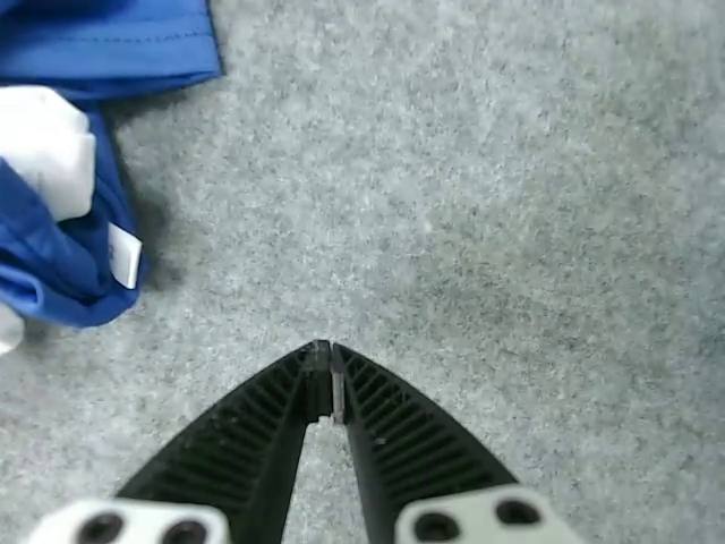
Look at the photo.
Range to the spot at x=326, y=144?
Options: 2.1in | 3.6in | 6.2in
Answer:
6.2in
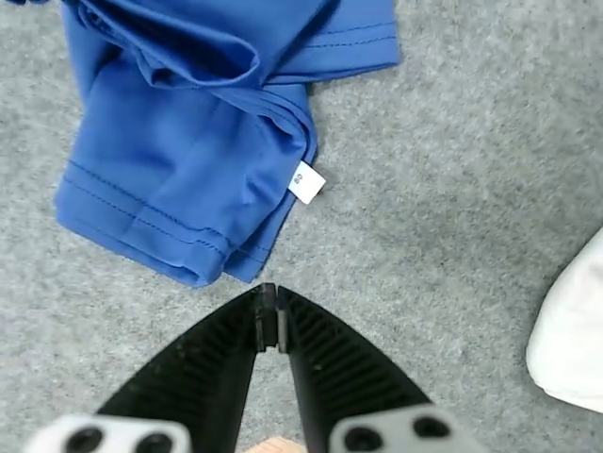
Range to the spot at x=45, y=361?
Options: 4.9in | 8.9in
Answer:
8.9in
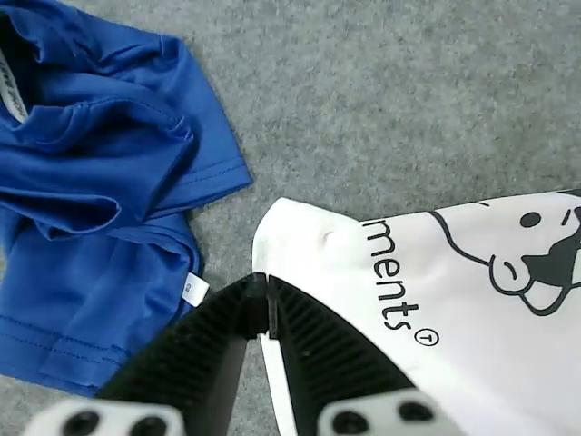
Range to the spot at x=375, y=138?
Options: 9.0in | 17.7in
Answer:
9.0in
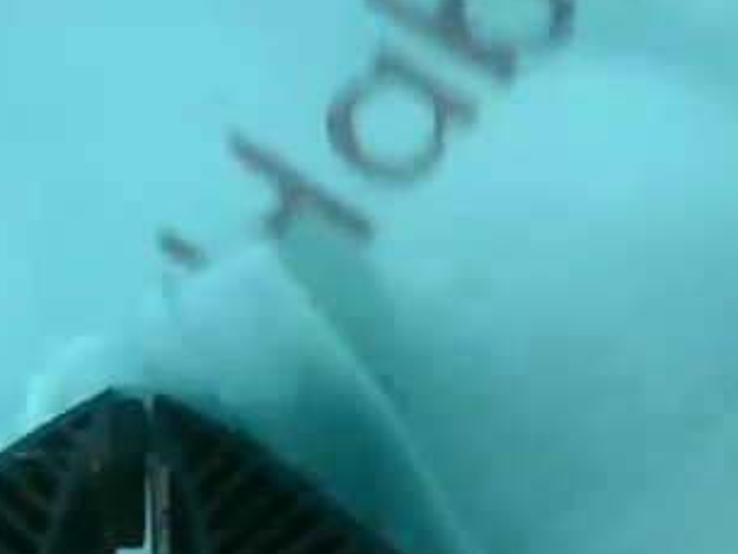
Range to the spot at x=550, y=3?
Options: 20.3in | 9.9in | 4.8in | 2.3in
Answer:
4.8in
